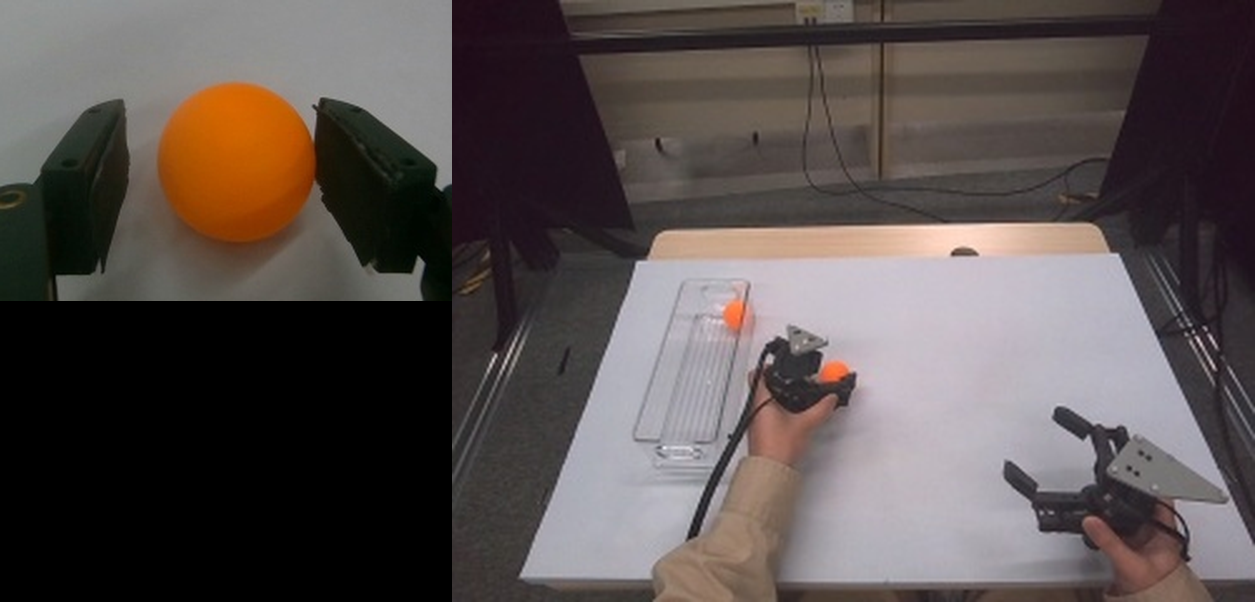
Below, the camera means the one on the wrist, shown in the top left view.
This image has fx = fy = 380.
grip width for the small orange plastic ball at (236, 160): 3.6 cm
the small orange plastic ball at (236, 160) distance to camera: 8.3 cm
